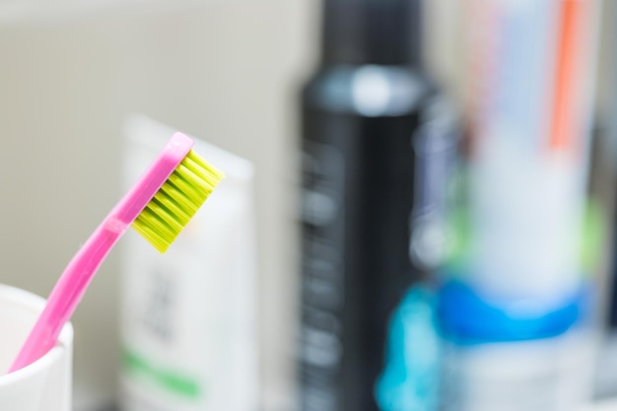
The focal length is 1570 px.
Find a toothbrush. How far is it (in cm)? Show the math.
Location: (138, 212)
Opposite edges: (10, 370), (197, 157)
Apparent span = sqrt((197 - 10)**2 + (370 - 157)**2) = 283 px
Real span ~ 7.1 cm
Distance from the camera = focal length * real span / apparent span = 1570 * 7.1 / 283 = 39.4 cm
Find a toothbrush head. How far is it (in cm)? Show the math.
Location: (176, 201)
Opposite edges: (147, 239), (207, 163)
Apparent span = sqrt((207 - 147)**2 + (239 - 163)**2) = 97 px
Real span ~ 2.4 cm
Distance from the camera = focal length * real span / apparent span = 1570 * 2.4 / 97 = 38.8 cm
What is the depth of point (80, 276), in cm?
39.6
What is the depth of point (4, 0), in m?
0.50
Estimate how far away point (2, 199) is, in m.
0.52
